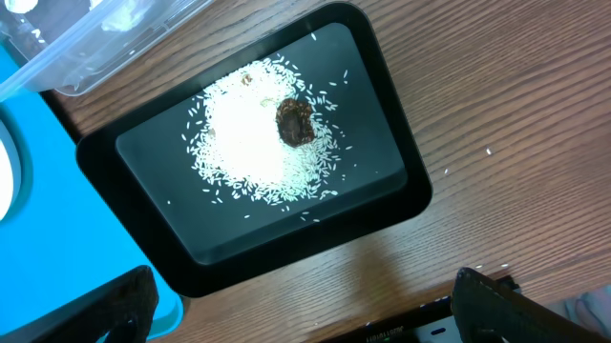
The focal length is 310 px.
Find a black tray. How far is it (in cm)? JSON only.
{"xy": [204, 257], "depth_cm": 34.6}
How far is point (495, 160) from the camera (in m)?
0.294
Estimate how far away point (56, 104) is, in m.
0.294
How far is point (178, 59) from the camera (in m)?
0.275
